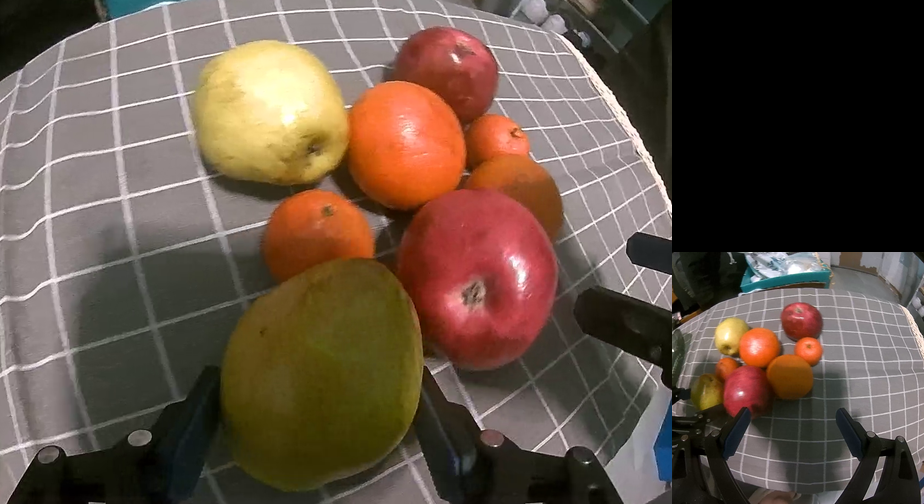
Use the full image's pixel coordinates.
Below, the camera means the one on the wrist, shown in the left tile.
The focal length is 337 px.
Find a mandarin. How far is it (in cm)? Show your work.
Pixel: (318, 234)
Edge pixels: (260, 245), (364, 217)
Apparent size = √((364 − 260)² + (245 − 217)²) = 108 px
Real size ≈ 4.2 cm
Distance from the camera = focal length × real size / apparent size = 337 × 4.2 / 108 = 13.1 cm
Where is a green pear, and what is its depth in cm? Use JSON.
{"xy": [322, 374], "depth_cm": 7.6}
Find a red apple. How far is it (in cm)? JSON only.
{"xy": [478, 286], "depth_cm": 10.3}
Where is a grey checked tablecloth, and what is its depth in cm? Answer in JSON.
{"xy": [97, 243], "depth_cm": 12.8}
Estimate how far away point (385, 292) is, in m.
0.09
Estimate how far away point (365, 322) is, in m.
0.08
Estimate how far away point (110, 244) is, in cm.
13.0
